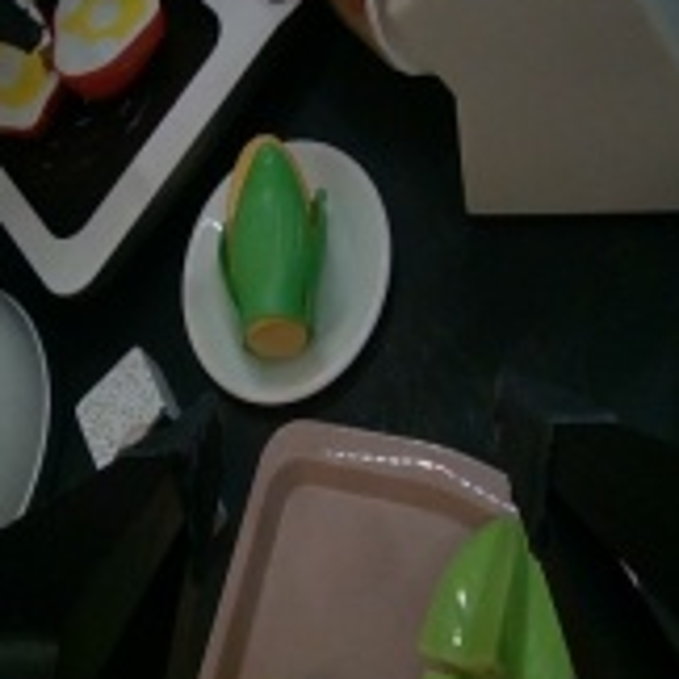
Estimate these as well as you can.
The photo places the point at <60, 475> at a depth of 294 millimetres.
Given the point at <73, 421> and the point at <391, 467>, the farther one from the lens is the point at <73, 421>.
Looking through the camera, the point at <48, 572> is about 80 millimetres away.
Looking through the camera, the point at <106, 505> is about 96 millimetres away.
